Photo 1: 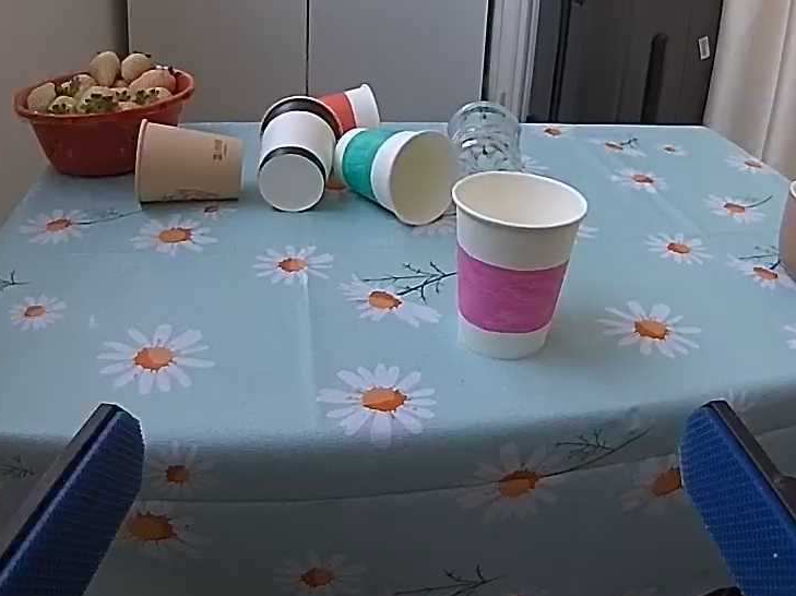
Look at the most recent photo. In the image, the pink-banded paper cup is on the right.
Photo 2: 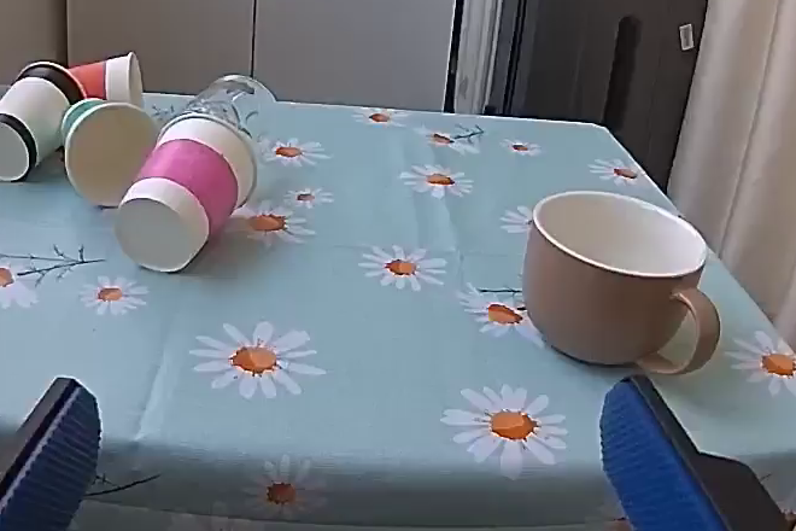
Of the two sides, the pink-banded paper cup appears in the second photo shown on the left.
